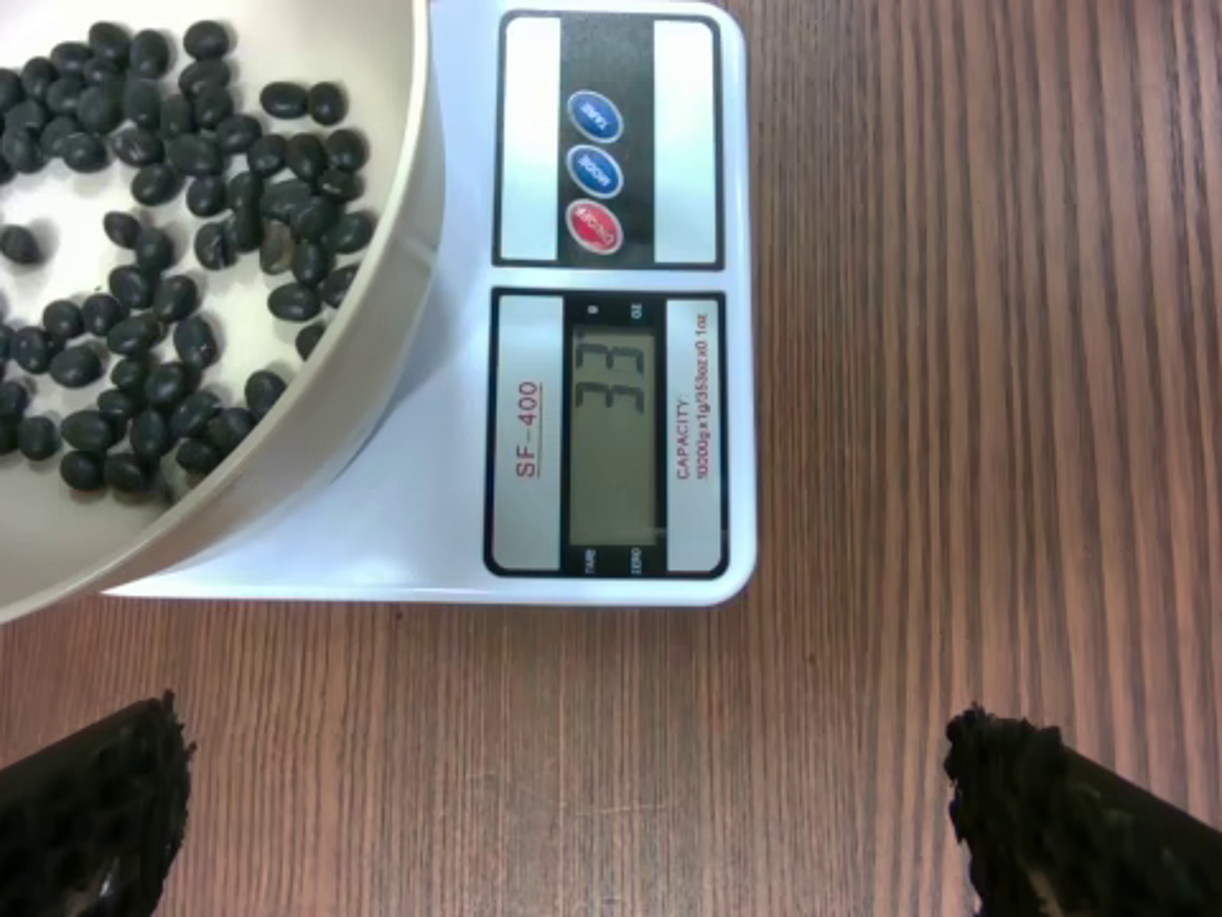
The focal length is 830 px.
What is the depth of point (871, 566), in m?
0.202
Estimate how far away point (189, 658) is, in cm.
21.2
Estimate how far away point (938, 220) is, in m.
0.214
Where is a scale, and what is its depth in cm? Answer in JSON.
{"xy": [546, 485], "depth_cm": 19.1}
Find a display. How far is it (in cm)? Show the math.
Location: (614, 352)
Endpoints: (614, 327), (614, 546)
Size in pixels = 546 - 327 = 219 px
Actual size ≈ 5.2 cm
Distance = focal length × actual size / size in pixels = 830 × 5.2 / 219 = 19.7 cm
